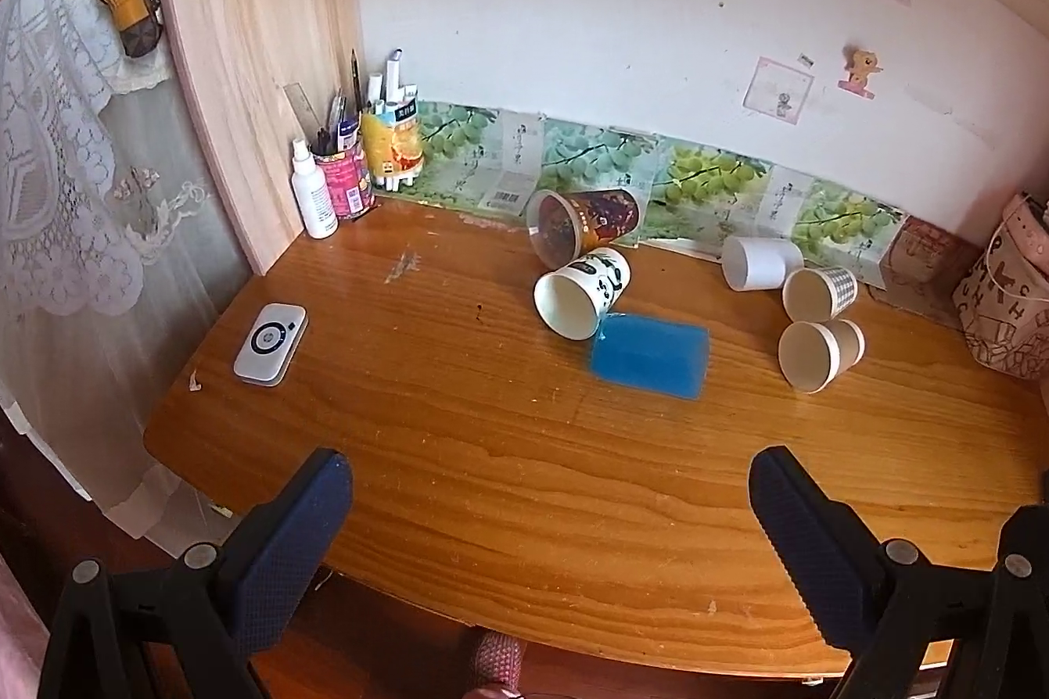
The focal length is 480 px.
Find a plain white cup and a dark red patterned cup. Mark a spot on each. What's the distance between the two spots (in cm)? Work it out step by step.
Plain white cup: pixel (759, 263), depth: about 50.7 cm
Dark red patterned cup: pixel (582, 224), depth: about 50.2 cm
Offset in the image plane: about 20.7 cm
Depth offset = 50.7 - 50.2 = 0.5 cm
Straight-line distance = sqrt(offset in the image plane^2 + depth offset^2) = sqrt(20.7^2 + 0.5^2) = 20.7 cm
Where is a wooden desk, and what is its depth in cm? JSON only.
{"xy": [515, 496], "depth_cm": 37.4}
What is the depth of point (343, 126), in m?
0.47
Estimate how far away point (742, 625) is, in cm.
30.1
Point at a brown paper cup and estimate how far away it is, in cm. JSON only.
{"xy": [820, 353], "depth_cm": 41.5}
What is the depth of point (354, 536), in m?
0.34
